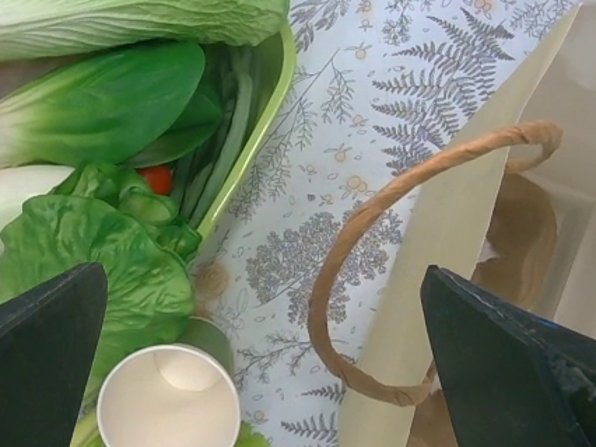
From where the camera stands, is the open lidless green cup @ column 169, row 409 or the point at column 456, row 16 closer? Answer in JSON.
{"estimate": "open lidless green cup @ column 169, row 409"}

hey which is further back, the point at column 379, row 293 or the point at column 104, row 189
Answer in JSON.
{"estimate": "point at column 379, row 293"}

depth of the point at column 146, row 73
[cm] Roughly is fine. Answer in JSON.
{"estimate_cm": 34}

